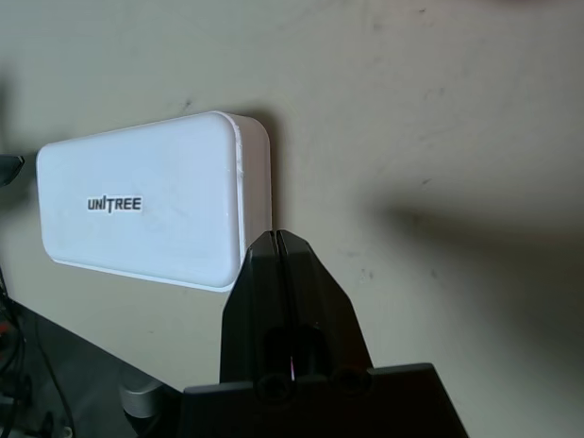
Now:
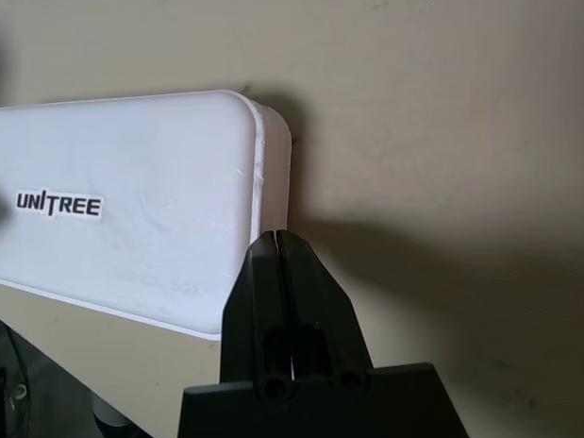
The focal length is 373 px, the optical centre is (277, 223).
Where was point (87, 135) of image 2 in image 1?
[107, 152]
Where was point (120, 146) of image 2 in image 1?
[129, 156]
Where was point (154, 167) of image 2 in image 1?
[152, 166]
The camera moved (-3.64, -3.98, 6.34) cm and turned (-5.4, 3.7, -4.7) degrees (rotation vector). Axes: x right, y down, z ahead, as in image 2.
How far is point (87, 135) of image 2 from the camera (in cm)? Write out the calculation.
Same point in image 1: (107, 152)
Lens distortion: small
Without the rotation = (107, 152) rotated by (5.4, -3.7, 4.7) degrees = (81, 96)
Parallax in y = 96 - 135 = -39 px
Pixels from centre = 96 - 223 = -127 px
Depth = (focal length * move down - pixels from centre * move ahead) / parallax = (373 * (-3.98) - (-127) * 6.34) / (-39) = (-1484.54 - (-805.18)) / (-39) = -679.36 / (-39) = 17.4 cm
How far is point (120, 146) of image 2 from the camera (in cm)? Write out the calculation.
Same point in image 1: (129, 156)
Lens distortion: small
Without the rotation = (129, 156) rotated by (5.4, -3.7, 4.7) degrees = (104, 103)
Parallax in y = 103 - 146 = -43 px
Pixels from centre = 103 - 223 = -120 px
Depth = (focal length * move down - pixels from centre * move ahead) / parallax = (373 * (-3.98) - (-120) * 6.34) / (-43) = (-1484.54 - (-760.8)) / (-43) = -723.74 / (-43) = 16.8 cm
